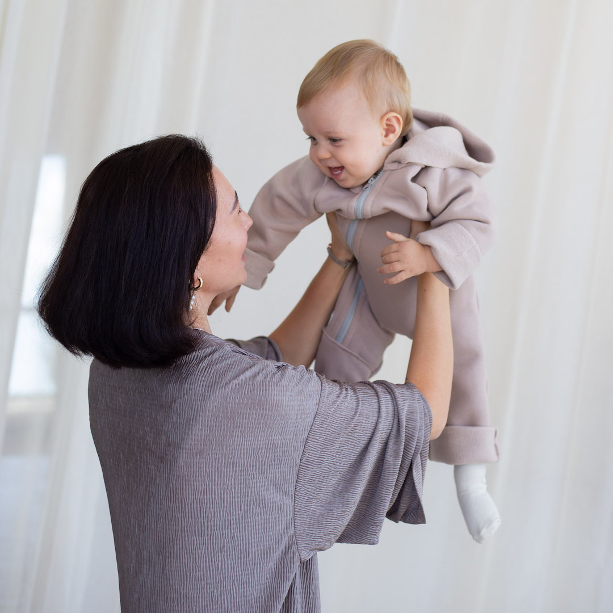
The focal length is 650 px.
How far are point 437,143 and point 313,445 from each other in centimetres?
59

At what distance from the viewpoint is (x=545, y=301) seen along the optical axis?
2047mm

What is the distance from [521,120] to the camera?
2.04 m

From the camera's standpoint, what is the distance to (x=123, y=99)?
5.92 feet

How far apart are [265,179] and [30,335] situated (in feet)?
2.67

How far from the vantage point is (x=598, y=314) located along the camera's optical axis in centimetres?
202

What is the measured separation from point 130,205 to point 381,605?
186 cm

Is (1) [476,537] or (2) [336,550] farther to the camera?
(2) [336,550]

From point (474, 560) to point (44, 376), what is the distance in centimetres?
151

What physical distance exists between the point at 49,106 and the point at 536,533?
1944mm

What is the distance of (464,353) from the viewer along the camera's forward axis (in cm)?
127

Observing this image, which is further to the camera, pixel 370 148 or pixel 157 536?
pixel 370 148

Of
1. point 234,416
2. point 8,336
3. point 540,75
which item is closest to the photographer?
point 234,416

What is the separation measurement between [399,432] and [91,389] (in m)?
0.50

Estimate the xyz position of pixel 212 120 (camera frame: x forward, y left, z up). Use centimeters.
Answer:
(193, 28, 55)

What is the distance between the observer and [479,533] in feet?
4.00

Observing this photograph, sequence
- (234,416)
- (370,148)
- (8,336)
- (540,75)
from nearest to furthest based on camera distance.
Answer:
1. (234,416)
2. (370,148)
3. (8,336)
4. (540,75)

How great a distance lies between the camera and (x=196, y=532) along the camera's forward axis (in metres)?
0.94

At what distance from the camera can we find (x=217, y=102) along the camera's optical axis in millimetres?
1923

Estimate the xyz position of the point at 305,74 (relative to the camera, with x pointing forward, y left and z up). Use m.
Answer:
(1.97, 0.00, 0.70)

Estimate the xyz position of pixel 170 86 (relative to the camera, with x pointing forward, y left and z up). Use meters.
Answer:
(1.88, 0.39, 0.64)

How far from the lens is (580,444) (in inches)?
80.8

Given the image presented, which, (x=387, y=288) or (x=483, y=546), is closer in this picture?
(x=387, y=288)
